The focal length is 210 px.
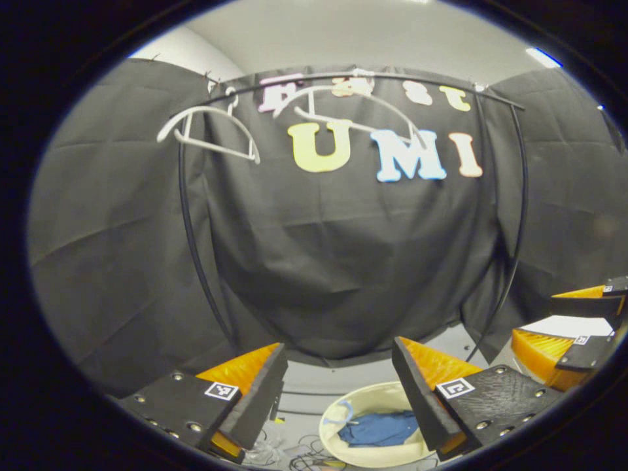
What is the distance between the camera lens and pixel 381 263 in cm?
86.2

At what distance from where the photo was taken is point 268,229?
97.5 centimetres

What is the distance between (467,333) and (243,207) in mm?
1478

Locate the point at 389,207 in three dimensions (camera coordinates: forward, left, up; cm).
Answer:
(88.5, -33.6, 14.6)

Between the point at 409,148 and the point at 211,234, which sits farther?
the point at 211,234

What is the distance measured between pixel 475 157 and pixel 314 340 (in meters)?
1.369

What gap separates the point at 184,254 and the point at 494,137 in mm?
1706

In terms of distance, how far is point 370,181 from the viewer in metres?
0.912

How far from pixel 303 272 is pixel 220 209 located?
1.853 ft

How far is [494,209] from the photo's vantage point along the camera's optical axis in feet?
2.507

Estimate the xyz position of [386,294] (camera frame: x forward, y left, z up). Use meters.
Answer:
(0.865, -0.321, -0.300)

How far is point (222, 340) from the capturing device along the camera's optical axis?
0.940 metres

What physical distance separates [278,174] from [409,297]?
3.035 feet

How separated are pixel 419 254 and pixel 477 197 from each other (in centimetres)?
48.7

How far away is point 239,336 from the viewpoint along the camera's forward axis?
3.373 feet

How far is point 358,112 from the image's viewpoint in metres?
0.928

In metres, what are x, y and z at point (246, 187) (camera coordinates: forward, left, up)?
(0.994, 0.345, 0.274)

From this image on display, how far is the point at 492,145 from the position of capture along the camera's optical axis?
2.177 feet

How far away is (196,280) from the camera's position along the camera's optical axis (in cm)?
92.9

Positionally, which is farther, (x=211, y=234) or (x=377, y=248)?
(x=211, y=234)
